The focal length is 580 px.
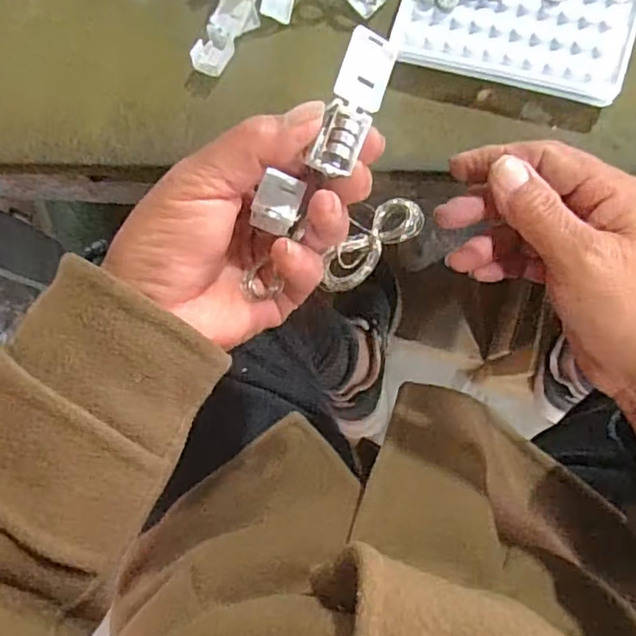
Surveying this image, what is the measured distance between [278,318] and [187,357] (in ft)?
0.171

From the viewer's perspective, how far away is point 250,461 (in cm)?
39.9

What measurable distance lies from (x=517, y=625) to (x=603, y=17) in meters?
0.321

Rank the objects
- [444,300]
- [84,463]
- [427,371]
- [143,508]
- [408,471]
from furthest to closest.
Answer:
[427,371], [444,300], [408,471], [143,508], [84,463]

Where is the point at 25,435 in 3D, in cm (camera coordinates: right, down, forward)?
(-11.0, 4.4, 21.5)

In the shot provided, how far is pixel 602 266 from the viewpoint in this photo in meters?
0.238

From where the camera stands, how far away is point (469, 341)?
83.9 cm

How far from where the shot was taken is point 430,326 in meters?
0.858

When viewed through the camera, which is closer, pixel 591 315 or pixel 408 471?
pixel 591 315

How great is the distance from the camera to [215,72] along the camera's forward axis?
361 millimetres

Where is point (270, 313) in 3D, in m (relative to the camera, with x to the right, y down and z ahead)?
(-0.022, -0.002, 0.265)

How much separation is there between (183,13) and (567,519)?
41.0 centimetres

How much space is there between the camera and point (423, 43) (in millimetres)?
343

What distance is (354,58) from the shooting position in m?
0.230

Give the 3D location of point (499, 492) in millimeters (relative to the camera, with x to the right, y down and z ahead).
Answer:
(119, 115, 377)

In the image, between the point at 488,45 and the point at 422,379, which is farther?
the point at 422,379

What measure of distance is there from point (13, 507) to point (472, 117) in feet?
1.015

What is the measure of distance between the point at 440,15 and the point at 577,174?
144 mm

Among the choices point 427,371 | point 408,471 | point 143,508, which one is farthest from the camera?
point 427,371

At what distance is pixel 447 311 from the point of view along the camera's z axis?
0.849 metres

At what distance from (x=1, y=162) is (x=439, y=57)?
0.280 meters

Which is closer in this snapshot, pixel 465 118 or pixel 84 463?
pixel 84 463

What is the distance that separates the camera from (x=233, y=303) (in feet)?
0.825
